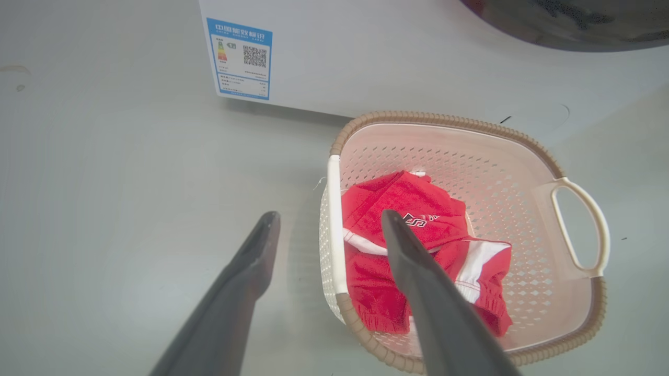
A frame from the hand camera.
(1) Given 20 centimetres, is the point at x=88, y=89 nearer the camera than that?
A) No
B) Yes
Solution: A
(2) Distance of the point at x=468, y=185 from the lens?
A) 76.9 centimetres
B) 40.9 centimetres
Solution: B
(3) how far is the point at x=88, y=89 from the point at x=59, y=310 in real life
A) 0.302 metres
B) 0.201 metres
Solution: A
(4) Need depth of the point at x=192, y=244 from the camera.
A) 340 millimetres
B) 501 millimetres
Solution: A
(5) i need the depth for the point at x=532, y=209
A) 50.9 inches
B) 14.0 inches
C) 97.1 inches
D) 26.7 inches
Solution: B
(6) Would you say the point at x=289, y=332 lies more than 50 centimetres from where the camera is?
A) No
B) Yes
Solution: A
